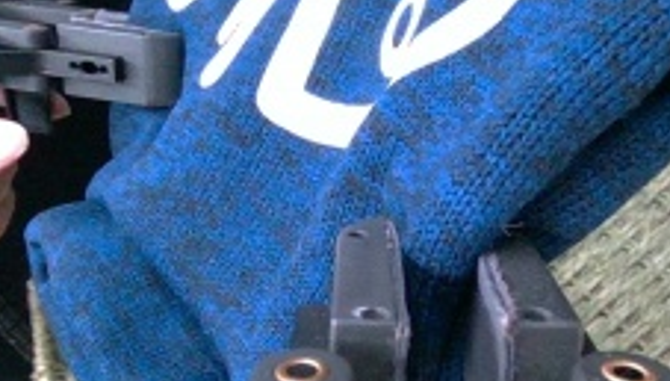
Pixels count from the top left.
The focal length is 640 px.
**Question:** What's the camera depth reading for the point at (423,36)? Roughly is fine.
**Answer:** 117 mm

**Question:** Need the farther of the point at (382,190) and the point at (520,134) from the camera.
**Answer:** The point at (382,190)

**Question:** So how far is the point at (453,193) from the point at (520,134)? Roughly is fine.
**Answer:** 12 mm

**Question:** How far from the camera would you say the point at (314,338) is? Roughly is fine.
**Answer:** 81 mm

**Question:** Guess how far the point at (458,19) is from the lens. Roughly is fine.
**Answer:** 108 mm

